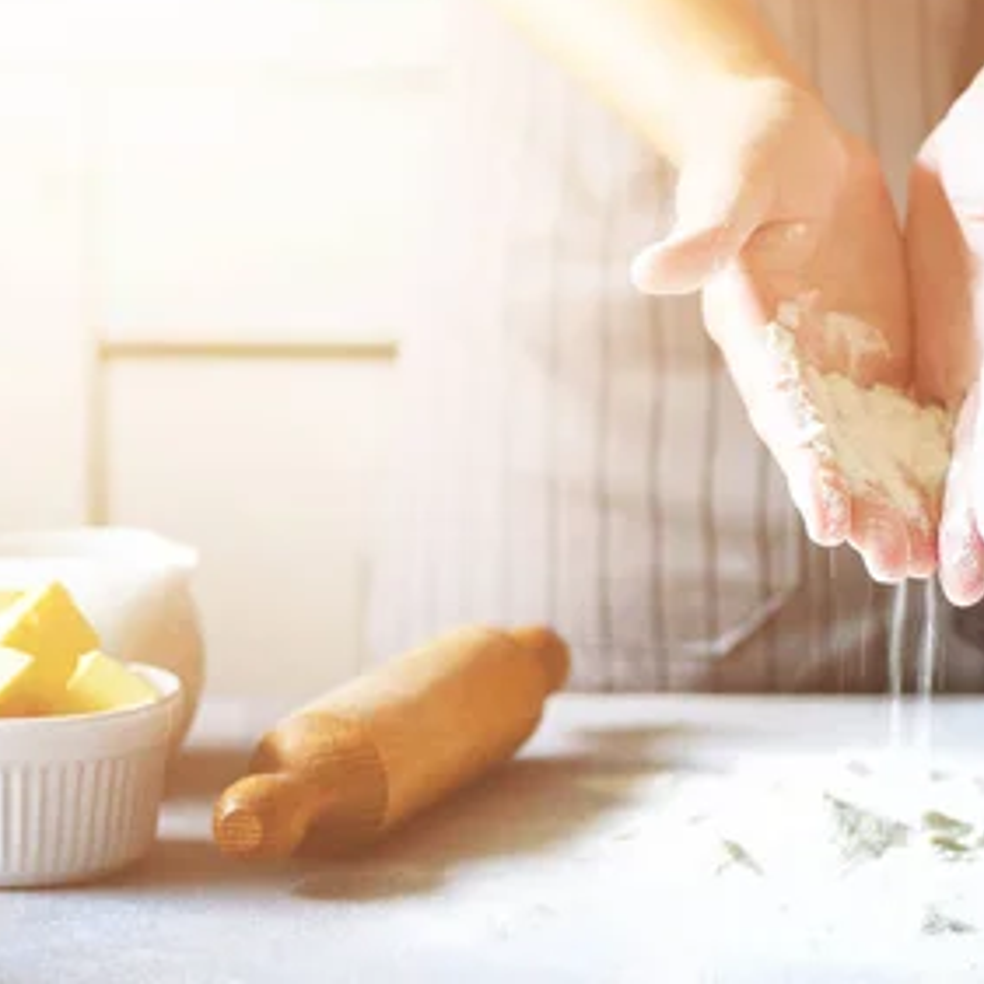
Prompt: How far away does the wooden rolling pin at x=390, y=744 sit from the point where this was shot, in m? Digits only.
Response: 1.22

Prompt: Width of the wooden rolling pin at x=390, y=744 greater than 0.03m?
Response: yes

